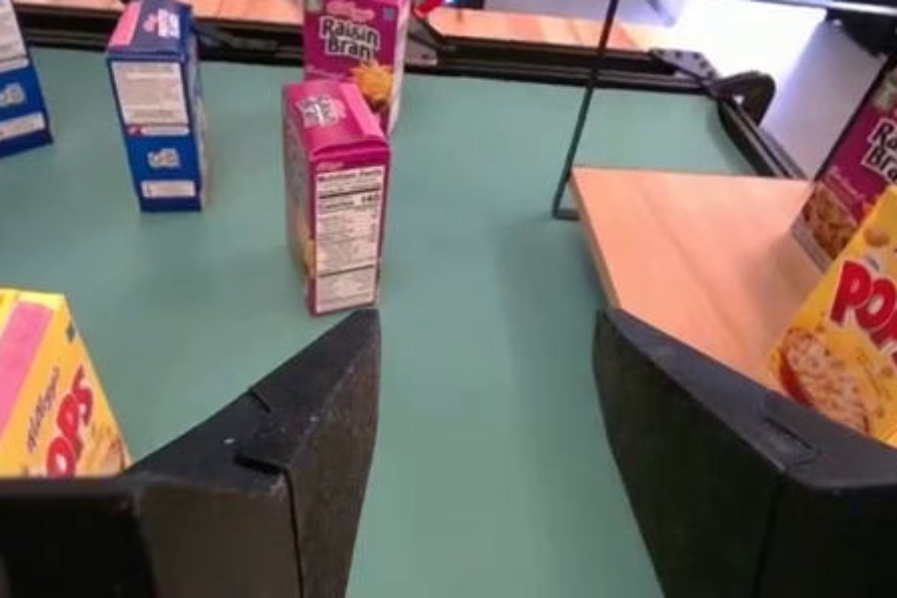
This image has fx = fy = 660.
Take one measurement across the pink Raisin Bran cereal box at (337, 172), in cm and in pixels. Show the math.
Physical size ≈ 13.3 cm
Edge pixels: (337, 83), (337, 310)
Size in the image = 310 − 83 = 227 px
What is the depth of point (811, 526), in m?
0.055
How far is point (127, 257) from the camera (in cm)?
41.6
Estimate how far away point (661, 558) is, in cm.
8.3
